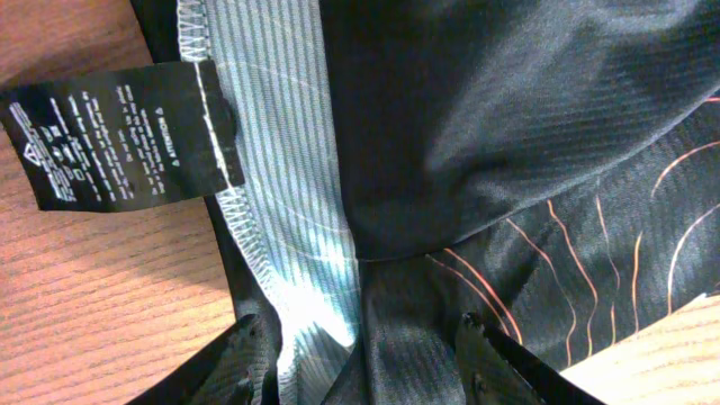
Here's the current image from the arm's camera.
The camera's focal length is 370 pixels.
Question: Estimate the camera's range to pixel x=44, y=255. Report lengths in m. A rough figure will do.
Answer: 0.11m

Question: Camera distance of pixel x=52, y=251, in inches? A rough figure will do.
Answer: 4in

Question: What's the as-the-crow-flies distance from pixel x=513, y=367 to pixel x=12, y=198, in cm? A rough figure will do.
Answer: 13cm

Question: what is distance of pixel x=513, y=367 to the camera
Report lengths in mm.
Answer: 64mm

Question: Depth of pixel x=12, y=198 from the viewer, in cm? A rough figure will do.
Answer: 10cm

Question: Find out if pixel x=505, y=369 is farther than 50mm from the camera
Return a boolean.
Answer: True

